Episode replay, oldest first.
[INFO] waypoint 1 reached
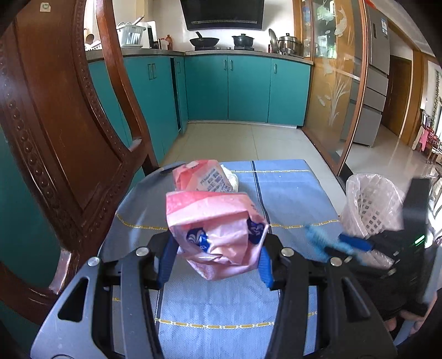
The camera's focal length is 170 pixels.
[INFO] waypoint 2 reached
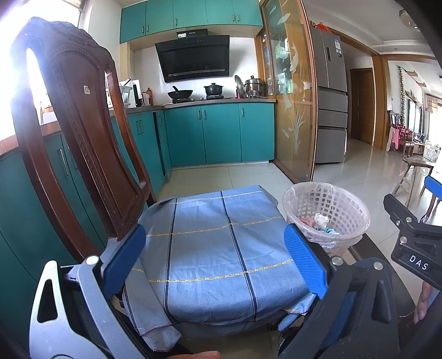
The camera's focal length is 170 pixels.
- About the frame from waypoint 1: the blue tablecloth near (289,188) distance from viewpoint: 336 millimeters.
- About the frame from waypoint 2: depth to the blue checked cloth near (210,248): 378 millimeters.
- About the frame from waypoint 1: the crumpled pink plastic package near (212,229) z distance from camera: 88 millimeters.
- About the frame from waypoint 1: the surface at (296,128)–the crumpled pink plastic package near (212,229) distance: 1931 millimeters.
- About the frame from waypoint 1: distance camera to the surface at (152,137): 983 millimeters.
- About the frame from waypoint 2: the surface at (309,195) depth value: 512 millimeters.
